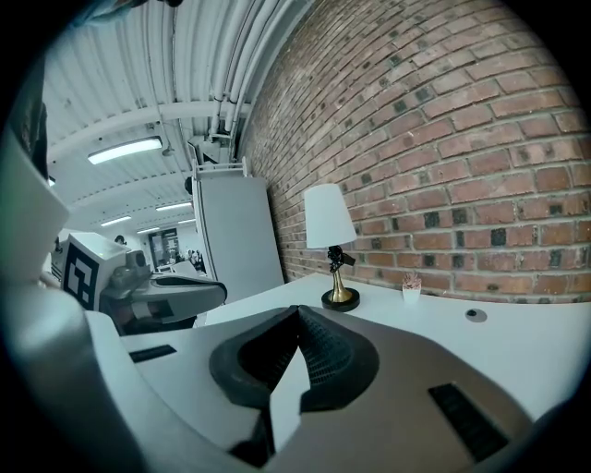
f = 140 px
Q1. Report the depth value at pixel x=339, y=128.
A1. I'd say 48.3 centimetres.

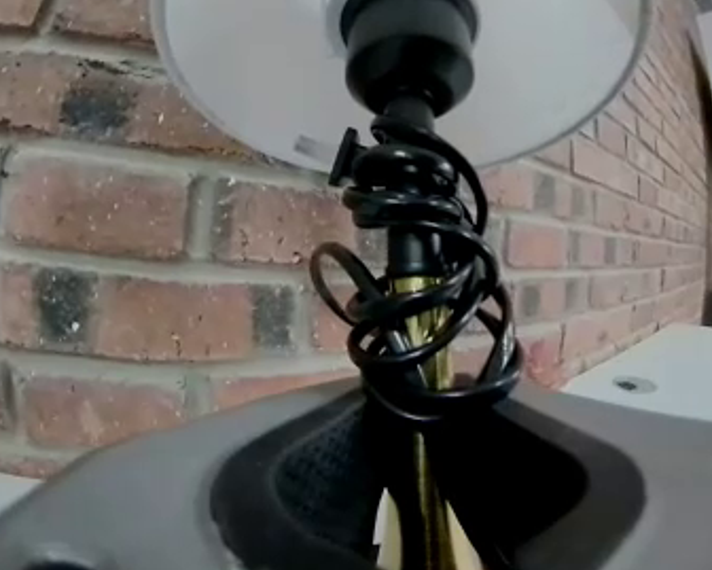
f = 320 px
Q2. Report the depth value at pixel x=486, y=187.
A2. I'd say 25.5 centimetres.

